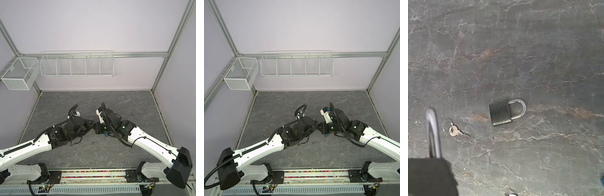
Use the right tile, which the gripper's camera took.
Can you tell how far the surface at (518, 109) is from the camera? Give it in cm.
31.1 centimetres from the camera.
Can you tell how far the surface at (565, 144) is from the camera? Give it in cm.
28.3 centimetres from the camera.
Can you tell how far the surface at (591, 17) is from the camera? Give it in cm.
31.9 centimetres from the camera.
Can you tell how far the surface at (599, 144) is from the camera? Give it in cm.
27.4 centimetres from the camera.
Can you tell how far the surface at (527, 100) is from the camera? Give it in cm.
31.2 centimetres from the camera.
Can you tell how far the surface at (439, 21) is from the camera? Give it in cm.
40.7 centimetres from the camera.
